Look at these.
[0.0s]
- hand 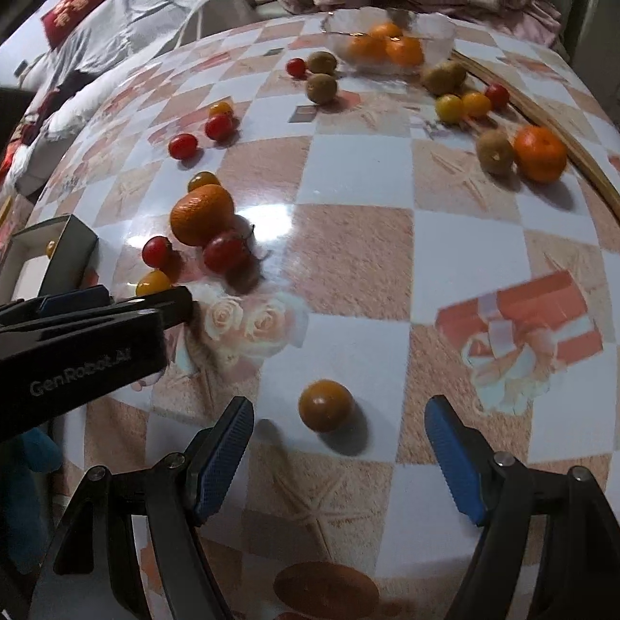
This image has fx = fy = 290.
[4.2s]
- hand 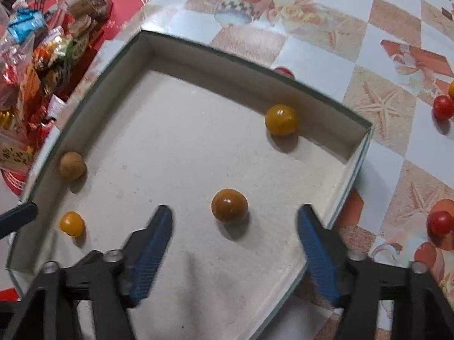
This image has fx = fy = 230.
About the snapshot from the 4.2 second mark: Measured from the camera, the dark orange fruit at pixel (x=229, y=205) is 14 cm away.
